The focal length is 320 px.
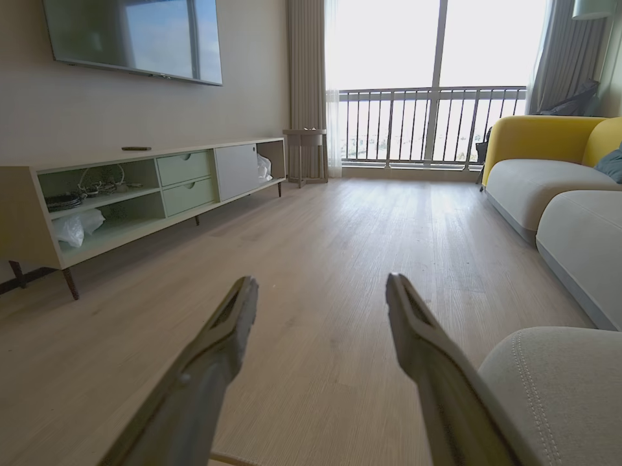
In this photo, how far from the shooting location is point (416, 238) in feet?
5.62

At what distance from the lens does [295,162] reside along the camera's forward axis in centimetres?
322.5

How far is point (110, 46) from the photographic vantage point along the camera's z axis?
1.47 m

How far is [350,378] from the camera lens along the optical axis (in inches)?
32.05

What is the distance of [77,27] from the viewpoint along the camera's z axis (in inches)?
52.11

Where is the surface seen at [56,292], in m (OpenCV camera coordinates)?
(-1.006, 0.237, 1.268)

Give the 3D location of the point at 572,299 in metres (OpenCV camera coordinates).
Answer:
(0.924, 0.238, 1.095)

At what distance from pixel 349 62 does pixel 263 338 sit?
322.0cm

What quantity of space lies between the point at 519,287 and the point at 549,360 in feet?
3.14

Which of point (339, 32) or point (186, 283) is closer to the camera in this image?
point (186, 283)

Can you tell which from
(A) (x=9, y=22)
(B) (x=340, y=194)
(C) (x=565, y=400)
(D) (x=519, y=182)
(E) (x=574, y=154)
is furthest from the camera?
(B) (x=340, y=194)

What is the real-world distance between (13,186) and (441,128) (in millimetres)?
3306

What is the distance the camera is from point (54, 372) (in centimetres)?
85.7

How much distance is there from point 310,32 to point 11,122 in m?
2.70

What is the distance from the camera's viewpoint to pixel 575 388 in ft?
1.09

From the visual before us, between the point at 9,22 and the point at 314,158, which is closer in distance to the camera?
the point at 9,22

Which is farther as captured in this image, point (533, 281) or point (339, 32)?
point (339, 32)

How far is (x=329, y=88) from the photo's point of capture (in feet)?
10.61

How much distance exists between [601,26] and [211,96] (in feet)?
10.03

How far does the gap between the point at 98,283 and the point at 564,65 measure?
3.62 m

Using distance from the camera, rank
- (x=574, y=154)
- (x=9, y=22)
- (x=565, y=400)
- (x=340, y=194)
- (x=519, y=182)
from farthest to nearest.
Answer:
(x=340, y=194) > (x=574, y=154) > (x=519, y=182) > (x=9, y=22) > (x=565, y=400)

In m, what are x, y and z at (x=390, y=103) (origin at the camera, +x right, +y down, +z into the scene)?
(0.827, -1.350, 3.312)

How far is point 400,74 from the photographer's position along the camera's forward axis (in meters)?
3.22
